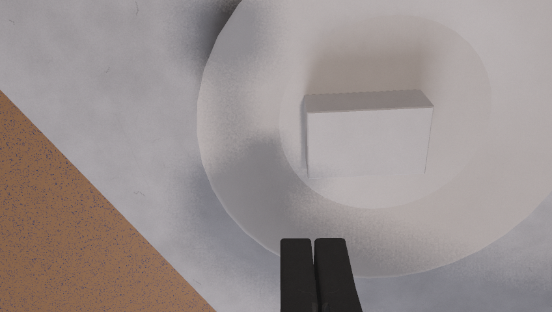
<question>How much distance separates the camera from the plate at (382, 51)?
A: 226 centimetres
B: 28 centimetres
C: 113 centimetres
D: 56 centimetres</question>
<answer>B</answer>
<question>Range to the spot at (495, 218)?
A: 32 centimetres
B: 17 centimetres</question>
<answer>A</answer>
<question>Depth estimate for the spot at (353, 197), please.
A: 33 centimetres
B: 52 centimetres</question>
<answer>A</answer>
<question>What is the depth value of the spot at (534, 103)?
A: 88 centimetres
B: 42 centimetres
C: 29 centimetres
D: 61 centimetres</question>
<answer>C</answer>
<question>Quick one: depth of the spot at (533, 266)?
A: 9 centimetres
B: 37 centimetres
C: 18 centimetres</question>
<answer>B</answer>
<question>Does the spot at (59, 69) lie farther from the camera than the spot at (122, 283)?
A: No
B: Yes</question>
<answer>A</answer>
